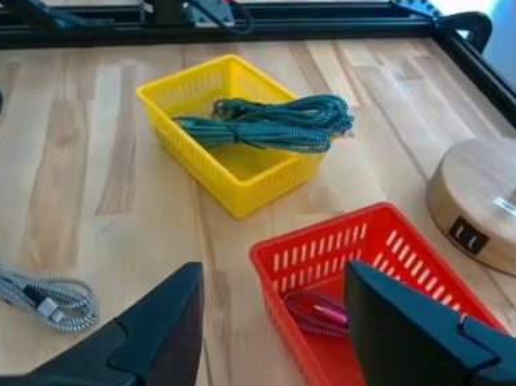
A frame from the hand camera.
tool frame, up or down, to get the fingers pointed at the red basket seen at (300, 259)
Down.
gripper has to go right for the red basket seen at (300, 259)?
Yes.
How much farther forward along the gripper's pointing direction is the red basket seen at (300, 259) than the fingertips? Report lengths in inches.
Approximately 6.7 inches.
